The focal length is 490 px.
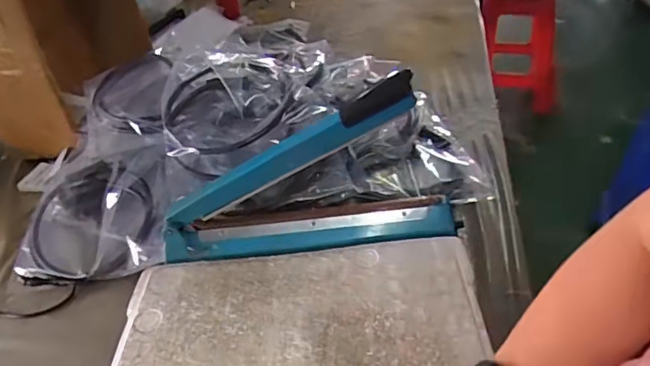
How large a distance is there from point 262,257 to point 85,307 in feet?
0.872

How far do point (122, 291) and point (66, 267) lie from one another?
0.102m

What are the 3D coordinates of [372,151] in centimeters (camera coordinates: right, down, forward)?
(7.7, -5.1, 78.9)

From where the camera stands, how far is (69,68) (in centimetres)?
124.0

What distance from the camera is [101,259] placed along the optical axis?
73.8 centimetres

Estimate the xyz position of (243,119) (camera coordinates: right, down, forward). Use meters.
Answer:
(-0.119, -0.094, 0.729)

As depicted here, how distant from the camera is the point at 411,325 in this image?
0.525 m

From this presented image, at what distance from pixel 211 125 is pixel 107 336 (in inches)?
12.29

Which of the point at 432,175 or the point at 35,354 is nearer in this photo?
the point at 35,354

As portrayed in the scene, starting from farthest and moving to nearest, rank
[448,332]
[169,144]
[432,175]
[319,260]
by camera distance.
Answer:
[432,175] > [169,144] > [319,260] > [448,332]

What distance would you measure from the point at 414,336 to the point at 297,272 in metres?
0.167

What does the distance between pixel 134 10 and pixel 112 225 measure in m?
0.584

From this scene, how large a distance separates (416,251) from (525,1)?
6.688 feet

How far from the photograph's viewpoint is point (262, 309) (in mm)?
573

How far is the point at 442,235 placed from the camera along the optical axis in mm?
627

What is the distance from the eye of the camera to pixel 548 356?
331 millimetres

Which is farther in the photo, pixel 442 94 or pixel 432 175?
pixel 442 94

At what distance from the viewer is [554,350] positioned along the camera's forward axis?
0.331 m

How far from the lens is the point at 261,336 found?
21.35 inches

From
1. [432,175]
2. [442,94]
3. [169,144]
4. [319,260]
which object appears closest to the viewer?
[319,260]

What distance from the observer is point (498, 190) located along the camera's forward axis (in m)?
0.761

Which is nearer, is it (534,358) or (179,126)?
(534,358)

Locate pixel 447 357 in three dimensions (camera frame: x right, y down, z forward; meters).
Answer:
(0.123, 0.173, 0.490)
